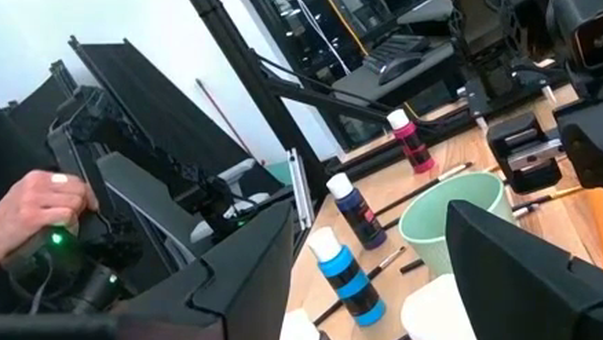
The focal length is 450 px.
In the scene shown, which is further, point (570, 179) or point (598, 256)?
point (570, 179)

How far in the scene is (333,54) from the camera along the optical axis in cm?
358.7

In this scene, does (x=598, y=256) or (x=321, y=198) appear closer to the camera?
(x=598, y=256)

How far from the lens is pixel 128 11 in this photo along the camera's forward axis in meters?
3.281

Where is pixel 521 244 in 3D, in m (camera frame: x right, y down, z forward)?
(0.039, 0.013, 0.078)

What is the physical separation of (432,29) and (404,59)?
0.200m

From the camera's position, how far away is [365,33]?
351.0 centimetres

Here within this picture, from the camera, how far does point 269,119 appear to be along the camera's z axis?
0.814 metres

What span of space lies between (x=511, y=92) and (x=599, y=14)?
481mm

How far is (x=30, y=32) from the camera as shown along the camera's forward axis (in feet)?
10.227

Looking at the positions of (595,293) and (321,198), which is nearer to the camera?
(595,293)

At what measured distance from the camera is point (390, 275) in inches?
19.22

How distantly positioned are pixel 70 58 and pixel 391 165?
3.114m

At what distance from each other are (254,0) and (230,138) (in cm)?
114.3

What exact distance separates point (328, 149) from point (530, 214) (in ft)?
9.996

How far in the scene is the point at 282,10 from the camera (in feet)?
11.692

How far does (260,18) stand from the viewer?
11.800ft

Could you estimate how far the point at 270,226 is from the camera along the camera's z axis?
0.299 feet

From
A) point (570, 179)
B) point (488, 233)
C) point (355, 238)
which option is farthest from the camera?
point (355, 238)

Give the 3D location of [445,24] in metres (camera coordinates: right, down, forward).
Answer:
(0.391, -0.396, 1.171)

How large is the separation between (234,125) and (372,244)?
10.173 ft

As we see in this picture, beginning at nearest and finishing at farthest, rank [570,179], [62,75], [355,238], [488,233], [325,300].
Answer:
[488,233], [570,179], [325,300], [355,238], [62,75]

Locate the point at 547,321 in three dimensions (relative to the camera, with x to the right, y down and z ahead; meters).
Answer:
(0.036, 0.022, 0.065)
